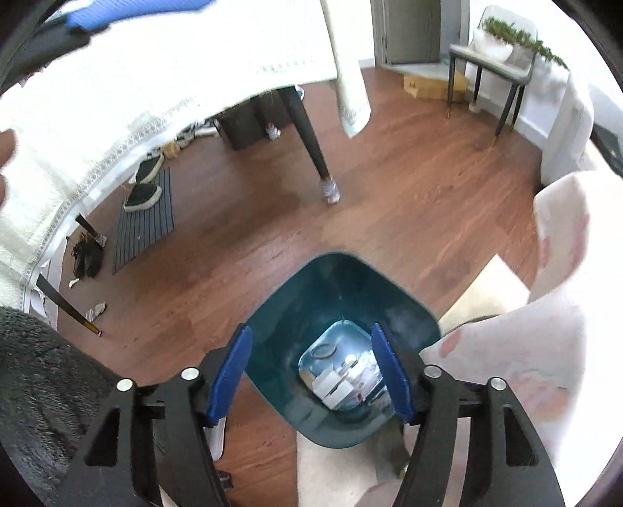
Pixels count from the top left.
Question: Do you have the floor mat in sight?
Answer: Yep.

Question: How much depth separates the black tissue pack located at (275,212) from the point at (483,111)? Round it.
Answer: Can't see any black tissue pack.

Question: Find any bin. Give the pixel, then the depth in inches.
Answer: (312,289), 16 inches

